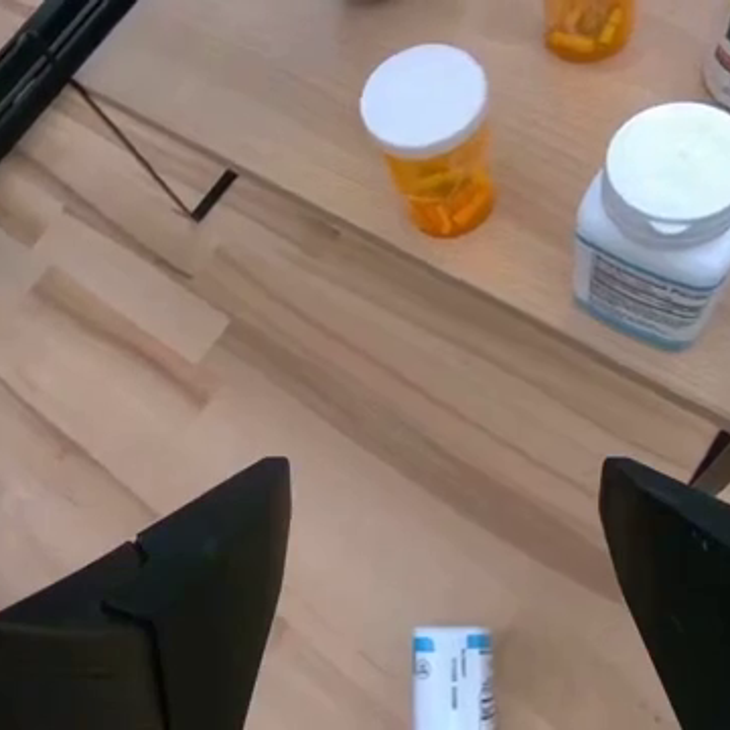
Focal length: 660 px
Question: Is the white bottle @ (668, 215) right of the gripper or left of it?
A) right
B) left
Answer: A

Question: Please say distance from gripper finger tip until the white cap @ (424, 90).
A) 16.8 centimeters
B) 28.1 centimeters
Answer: A

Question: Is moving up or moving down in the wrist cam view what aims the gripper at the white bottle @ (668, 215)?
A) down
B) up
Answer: B

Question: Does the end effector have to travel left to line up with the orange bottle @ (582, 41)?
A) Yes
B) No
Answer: B

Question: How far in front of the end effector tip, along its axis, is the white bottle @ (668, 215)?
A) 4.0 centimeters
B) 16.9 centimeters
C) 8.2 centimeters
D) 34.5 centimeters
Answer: C

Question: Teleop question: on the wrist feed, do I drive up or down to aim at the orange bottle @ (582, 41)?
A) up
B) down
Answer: A

